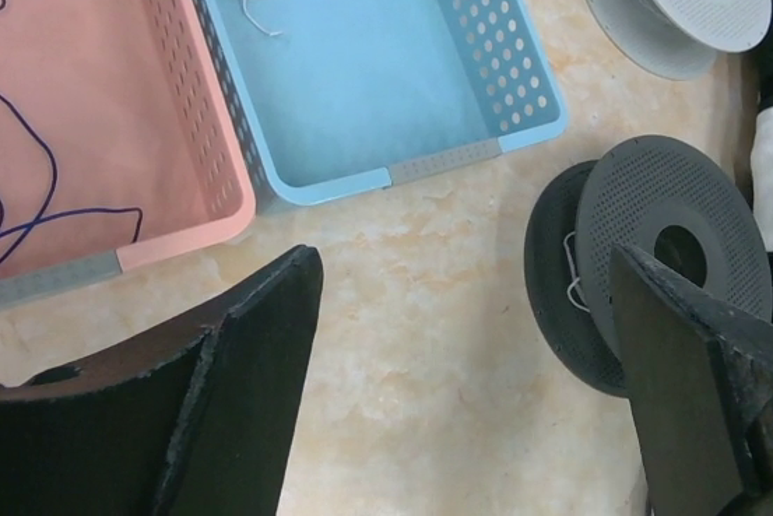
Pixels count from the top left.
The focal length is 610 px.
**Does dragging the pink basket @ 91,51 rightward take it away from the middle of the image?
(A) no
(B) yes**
A

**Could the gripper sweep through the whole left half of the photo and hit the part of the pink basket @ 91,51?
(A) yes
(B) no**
A

